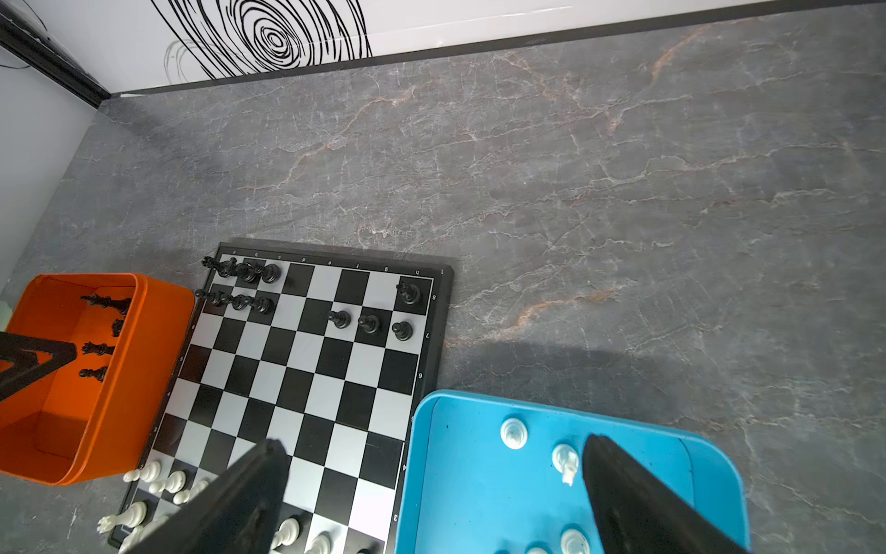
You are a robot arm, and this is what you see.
Query: how far forward along the approach axis is the blue tray at (x=479, y=503) relative to the finger tips
(Unit: cm)
Result: 7.3 centimetres.
Query: What planar nudge makes the fingers point straight at the blue tray at (x=479, y=503), in cm?
Result: Right: 3.6 centimetres; down: 15.8 centimetres.
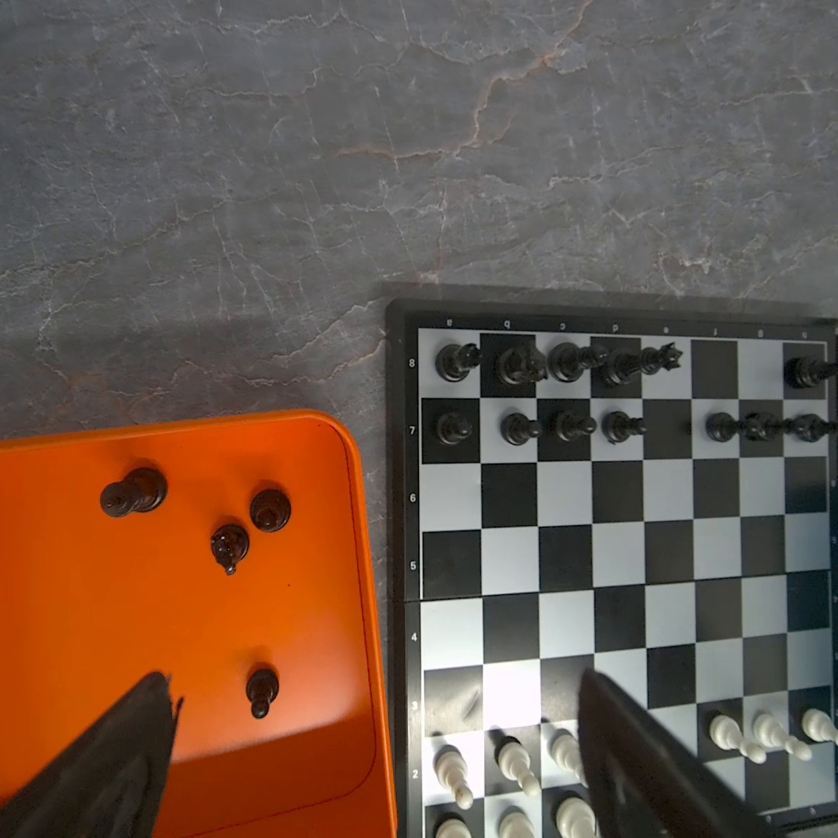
Query: how far forward along the approach axis is the orange tray at (x=38, y=616) relative to the finger tips
(Unit: cm)
Result: 9.8 centimetres.
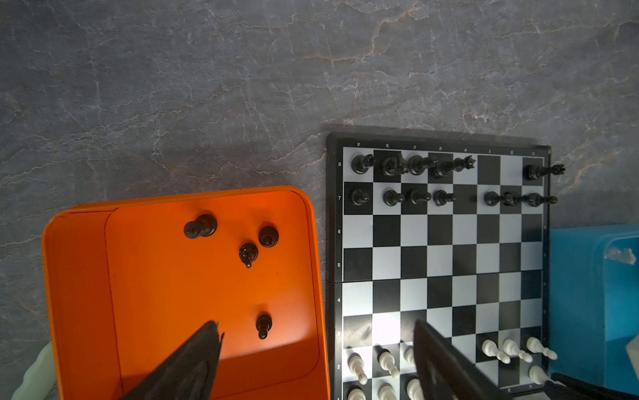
Query: how far forward along the approach axis is the board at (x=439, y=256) relative to the finger tips
(Unit: cm)
Result: 13.4 centimetres.
